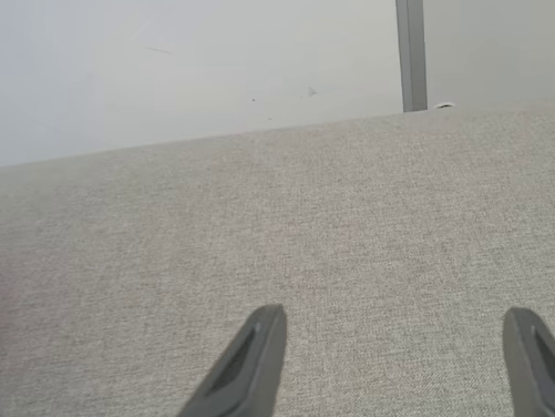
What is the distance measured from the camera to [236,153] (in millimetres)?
372

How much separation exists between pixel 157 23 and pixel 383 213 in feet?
1.313

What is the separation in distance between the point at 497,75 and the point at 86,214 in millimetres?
525

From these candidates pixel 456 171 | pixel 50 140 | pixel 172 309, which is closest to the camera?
pixel 172 309

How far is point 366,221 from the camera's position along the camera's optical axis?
263 mm

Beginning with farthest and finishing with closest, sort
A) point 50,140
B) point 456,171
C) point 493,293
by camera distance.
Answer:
1. point 50,140
2. point 456,171
3. point 493,293

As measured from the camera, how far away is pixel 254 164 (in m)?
0.349

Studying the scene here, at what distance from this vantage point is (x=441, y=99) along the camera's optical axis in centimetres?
67.1

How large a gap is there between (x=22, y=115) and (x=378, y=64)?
37.5cm

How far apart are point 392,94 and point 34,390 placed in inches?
19.30

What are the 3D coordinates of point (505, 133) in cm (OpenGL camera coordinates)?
(14.4, 4.9, -33.4)

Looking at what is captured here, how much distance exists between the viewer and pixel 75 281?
0.263 meters

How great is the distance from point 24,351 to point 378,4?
0.465 meters

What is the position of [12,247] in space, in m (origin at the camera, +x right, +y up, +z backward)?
(-0.130, -0.021, -0.302)

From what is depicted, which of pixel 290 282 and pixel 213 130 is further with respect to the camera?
pixel 213 130

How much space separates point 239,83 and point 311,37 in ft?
0.296

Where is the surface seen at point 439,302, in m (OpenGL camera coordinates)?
(0.063, -0.037, -0.206)

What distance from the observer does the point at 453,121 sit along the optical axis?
36.5 centimetres

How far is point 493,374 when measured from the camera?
0.565 ft

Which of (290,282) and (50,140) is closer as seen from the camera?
(290,282)

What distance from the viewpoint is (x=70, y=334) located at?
0.763ft

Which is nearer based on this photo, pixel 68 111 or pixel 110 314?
pixel 110 314

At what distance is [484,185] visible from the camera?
27.5 centimetres
